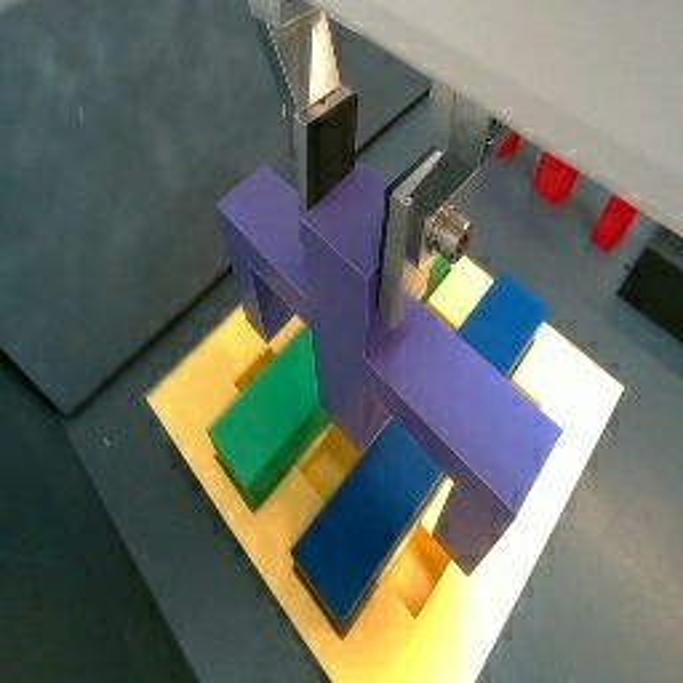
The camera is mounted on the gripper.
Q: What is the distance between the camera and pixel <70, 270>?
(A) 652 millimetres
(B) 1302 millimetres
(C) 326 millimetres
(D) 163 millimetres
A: C
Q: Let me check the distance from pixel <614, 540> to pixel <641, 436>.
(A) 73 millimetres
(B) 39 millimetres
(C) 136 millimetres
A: A
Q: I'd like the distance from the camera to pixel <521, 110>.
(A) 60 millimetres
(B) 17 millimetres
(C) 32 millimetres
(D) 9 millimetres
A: A
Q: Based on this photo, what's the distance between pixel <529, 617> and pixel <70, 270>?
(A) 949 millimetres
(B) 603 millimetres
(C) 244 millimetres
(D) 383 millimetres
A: D
